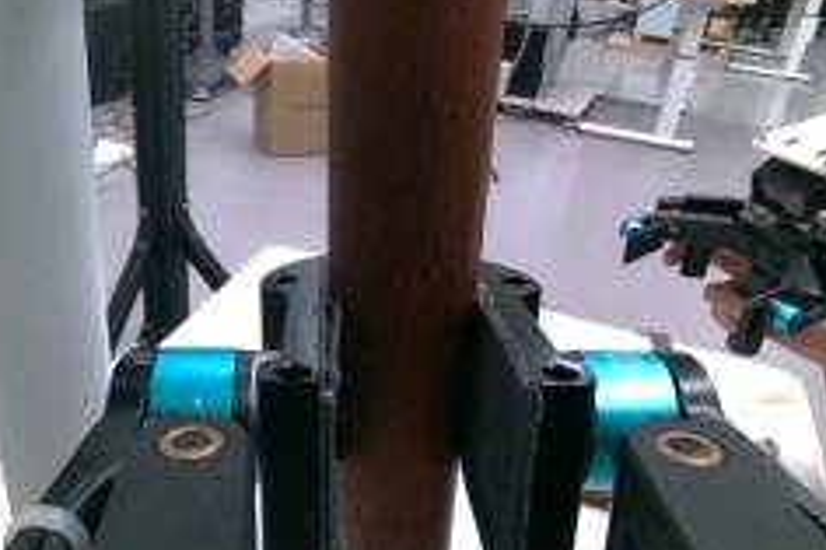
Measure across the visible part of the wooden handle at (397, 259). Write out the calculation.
True size: about 1.8 cm
Edges: (330, 259), (477, 259)
Apparent size = 477 - 330 = 147 px
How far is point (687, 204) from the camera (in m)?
0.552
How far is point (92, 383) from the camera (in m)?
0.118
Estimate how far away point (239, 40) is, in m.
4.256
